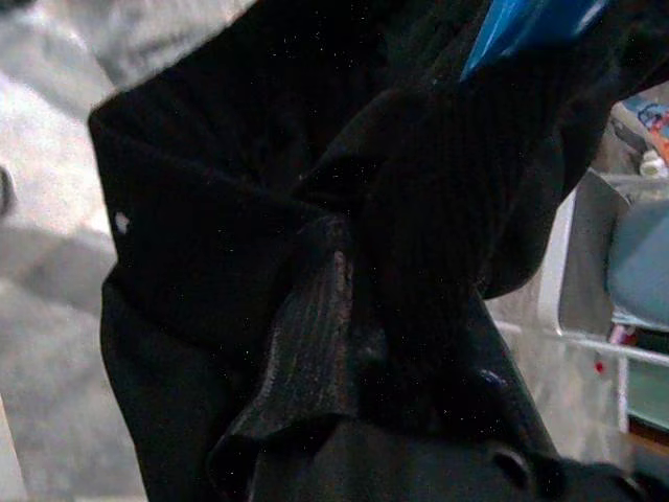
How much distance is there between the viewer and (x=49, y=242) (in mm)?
691

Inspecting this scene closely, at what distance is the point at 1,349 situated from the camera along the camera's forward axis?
0.648 m

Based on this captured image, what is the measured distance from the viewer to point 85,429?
72.9 centimetres

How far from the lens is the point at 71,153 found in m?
0.696

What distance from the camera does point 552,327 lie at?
2.865 ft

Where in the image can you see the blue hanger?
(523,27)

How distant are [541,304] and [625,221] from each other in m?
0.328

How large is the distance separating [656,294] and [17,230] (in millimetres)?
1250

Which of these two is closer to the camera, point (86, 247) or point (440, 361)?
point (440, 361)

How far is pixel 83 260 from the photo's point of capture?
2.359 feet

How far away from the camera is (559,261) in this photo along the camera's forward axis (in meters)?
0.856

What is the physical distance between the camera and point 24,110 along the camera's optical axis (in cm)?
66.0

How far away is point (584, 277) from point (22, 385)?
3.660ft

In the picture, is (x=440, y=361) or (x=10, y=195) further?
(x=10, y=195)

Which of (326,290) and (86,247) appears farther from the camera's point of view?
(86,247)

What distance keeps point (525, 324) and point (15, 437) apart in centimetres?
97.9

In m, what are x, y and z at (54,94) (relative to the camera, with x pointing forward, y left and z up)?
(0.676, 0.449, 0.244)

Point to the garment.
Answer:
(315, 209)

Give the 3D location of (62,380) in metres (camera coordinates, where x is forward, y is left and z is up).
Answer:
(0.700, 0.454, -0.226)
